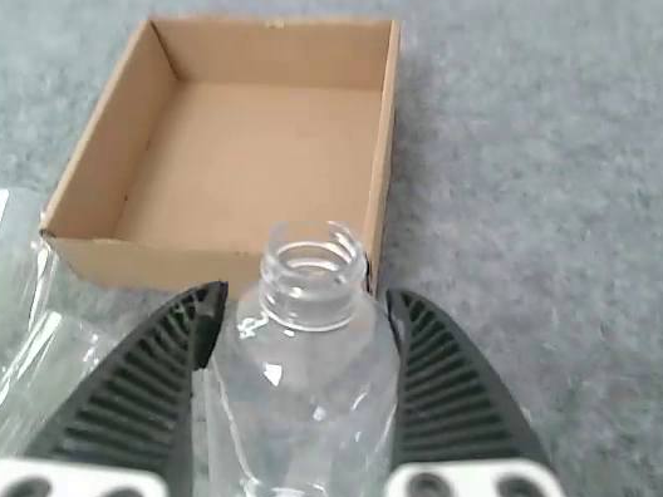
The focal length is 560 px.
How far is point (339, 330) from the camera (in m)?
0.121
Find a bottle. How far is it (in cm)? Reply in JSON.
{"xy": [281, 395], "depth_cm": 12.2}
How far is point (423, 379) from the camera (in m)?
0.100
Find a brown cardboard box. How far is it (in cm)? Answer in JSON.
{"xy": [231, 126], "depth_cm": 36.7}
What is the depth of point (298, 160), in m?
0.347
